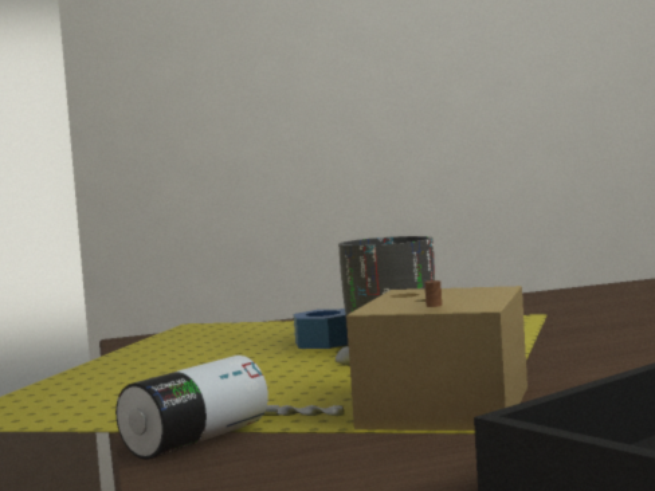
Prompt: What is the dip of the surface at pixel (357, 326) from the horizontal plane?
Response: Approx. 90°.

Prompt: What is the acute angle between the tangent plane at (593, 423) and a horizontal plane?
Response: Approx. 90°.

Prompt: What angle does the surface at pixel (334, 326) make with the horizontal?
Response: Approx. 90°.

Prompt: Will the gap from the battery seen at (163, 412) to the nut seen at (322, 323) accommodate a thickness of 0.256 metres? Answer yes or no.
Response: No.

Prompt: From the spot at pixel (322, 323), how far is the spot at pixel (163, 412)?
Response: Approx. 0.241 metres.

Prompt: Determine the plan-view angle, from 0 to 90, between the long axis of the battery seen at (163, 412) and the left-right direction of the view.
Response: Approx. 49°.

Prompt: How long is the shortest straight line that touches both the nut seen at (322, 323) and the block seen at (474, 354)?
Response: Approx. 0.131 metres.

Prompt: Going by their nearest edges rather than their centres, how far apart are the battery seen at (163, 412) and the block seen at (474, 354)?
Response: Approx. 0.041 metres.

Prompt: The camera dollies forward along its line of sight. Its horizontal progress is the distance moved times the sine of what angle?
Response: Approx. 85°.

